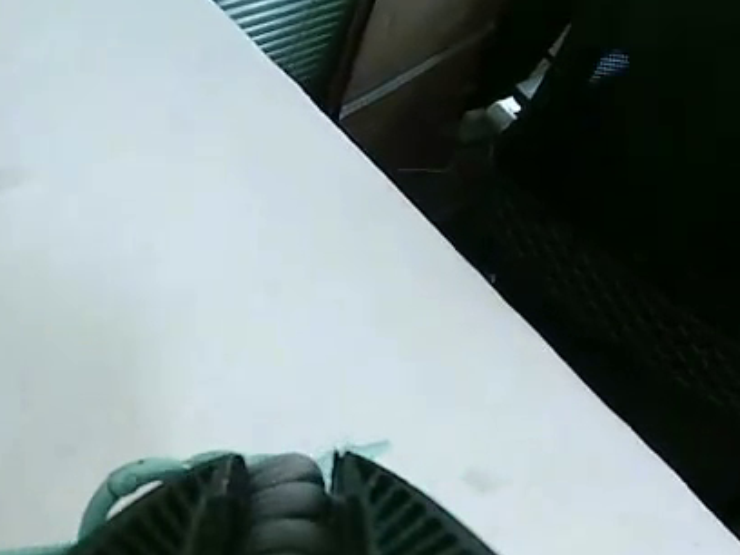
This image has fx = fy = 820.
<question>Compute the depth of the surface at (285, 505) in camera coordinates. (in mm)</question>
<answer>125 millimeters, roughly.</answer>
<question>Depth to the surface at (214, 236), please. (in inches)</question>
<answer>About 17.1 inches from the camera.</answer>
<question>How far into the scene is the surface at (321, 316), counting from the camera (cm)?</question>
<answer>It's 43.2 centimeters away.</answer>
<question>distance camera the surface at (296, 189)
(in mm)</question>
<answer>Roughly 477 millimeters.</answer>
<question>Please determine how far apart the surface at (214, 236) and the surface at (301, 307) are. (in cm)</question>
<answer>Straight line: 6.0 centimeters.</answer>
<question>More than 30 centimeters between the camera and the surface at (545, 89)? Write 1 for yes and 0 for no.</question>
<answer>1</answer>
